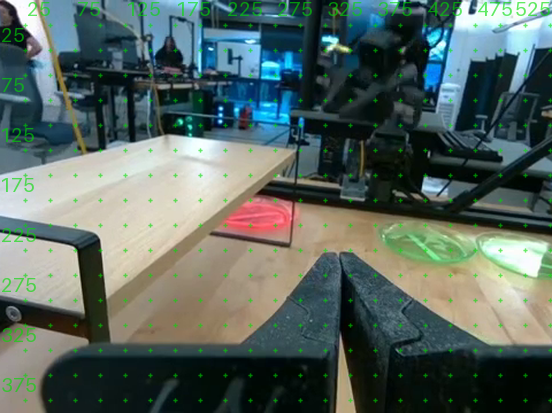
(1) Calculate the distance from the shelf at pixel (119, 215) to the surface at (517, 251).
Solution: About 60.9 centimetres.
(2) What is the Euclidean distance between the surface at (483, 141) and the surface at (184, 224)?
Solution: About 112.5 centimetres.
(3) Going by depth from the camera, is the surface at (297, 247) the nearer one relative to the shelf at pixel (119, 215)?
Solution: Nope.
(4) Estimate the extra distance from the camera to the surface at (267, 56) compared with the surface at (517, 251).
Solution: 390.0 centimetres farther.
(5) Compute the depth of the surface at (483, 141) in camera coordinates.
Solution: Looks like 110.4 centimetres.
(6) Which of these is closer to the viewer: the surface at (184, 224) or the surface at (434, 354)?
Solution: The surface at (434, 354) is in front.
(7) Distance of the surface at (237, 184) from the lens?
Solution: Maybe 34.9 centimetres.
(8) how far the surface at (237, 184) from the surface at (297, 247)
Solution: Somewhere around 24.4 centimetres.
